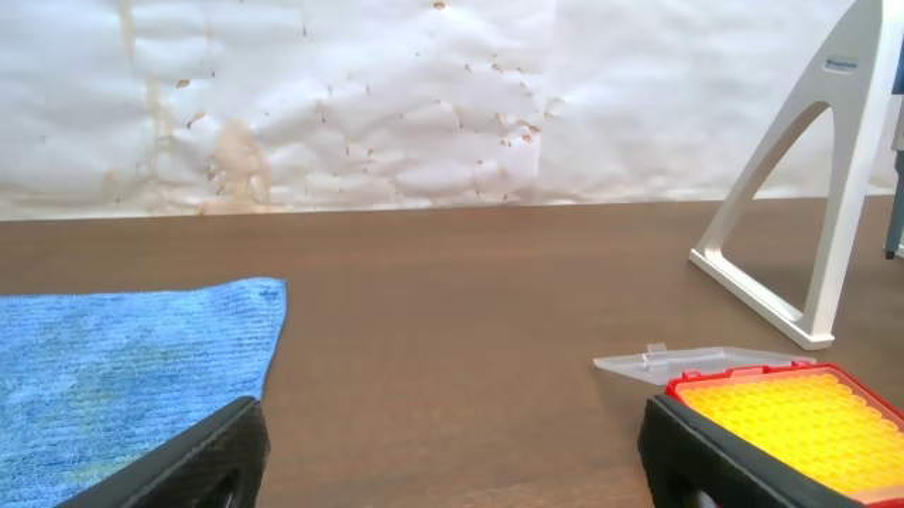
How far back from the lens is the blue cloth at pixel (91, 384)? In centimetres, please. About 32.1 cm
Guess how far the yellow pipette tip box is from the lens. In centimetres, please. About 25.5 cm
